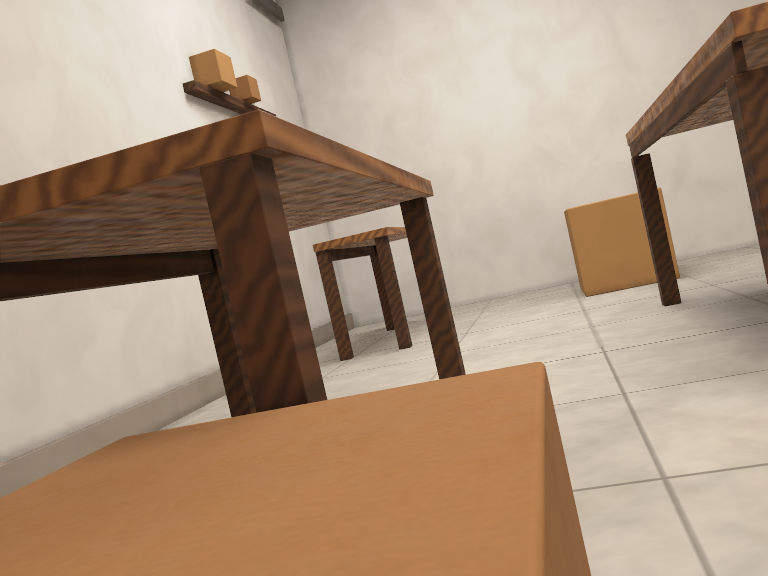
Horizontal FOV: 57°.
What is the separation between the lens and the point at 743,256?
4320mm

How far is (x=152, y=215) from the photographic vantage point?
1009 mm

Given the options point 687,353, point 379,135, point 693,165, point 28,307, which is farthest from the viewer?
point 379,135

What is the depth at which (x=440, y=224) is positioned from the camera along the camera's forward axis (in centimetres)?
539.8

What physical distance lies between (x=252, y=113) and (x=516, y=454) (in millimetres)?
474

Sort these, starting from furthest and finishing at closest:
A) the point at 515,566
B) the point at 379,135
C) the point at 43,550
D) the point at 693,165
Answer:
the point at 379,135 → the point at 693,165 → the point at 43,550 → the point at 515,566

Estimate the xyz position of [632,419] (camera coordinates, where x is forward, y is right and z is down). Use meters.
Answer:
(1.493, 0.529, 0.280)

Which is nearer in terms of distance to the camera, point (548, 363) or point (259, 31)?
point (548, 363)

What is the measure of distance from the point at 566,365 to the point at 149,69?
243.8 cm

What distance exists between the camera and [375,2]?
5369 millimetres

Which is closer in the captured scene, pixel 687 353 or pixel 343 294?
pixel 687 353

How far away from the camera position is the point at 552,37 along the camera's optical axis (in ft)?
16.742

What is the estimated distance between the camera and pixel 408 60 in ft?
17.549

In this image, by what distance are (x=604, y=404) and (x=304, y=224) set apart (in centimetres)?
84.8

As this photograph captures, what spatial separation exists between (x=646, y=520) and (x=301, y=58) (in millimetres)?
5119

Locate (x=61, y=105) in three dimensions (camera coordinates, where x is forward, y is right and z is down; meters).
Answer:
(2.671, -1.227, -0.695)

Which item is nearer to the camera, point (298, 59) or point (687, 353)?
point (687, 353)

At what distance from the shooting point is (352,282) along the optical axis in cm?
559.3

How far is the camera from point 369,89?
213.95 inches

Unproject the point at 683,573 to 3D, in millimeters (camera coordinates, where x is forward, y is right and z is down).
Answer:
(836, 357, 340)

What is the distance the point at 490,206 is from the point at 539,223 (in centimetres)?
38.6

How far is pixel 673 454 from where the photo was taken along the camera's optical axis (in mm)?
1234

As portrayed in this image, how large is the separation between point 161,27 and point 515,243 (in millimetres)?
2896
